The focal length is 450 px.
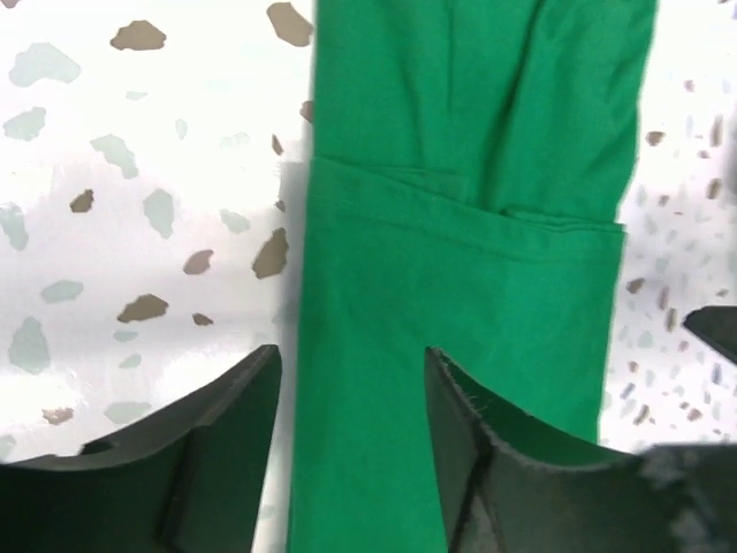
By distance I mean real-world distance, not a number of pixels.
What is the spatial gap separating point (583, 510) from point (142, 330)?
18.7cm

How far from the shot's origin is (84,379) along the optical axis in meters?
0.181

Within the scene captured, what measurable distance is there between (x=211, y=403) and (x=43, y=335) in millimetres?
124

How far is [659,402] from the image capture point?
0.374 metres

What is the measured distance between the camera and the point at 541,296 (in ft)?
0.899

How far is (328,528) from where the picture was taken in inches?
9.34

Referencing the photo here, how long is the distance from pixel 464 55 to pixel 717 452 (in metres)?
0.238

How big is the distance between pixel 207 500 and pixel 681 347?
41.5 centimetres

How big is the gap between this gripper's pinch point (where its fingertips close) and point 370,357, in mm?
85

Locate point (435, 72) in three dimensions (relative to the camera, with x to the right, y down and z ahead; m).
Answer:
(0.030, -0.105, 0.225)

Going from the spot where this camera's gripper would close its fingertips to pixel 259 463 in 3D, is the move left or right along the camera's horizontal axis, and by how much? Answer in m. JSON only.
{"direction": "left", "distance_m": 0.021}

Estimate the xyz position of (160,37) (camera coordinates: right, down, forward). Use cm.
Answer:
(-8.5, -9.6, 17.5)

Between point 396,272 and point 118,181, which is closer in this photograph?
point 118,181

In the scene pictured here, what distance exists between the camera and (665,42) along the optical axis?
0.309 meters

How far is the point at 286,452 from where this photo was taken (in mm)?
226

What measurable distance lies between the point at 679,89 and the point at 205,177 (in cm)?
33.7

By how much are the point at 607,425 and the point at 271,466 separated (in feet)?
0.864

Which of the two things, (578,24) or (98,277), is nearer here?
(98,277)

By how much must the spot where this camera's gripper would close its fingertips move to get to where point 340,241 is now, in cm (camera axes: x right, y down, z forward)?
(-0.9, -4.3, 6.7)

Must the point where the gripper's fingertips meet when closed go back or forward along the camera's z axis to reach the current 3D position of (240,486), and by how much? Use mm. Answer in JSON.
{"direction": "back", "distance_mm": 51}

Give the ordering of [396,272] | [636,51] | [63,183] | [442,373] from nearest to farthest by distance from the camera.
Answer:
[442,373], [63,183], [396,272], [636,51]

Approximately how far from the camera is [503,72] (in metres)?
0.243

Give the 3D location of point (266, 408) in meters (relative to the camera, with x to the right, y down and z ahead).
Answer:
(-0.030, 0.035, 0.121)

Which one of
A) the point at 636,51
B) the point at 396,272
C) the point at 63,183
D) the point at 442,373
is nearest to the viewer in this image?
the point at 442,373

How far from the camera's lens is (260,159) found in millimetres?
199

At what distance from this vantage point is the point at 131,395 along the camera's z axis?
0.190 metres

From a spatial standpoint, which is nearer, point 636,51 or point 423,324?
point 423,324
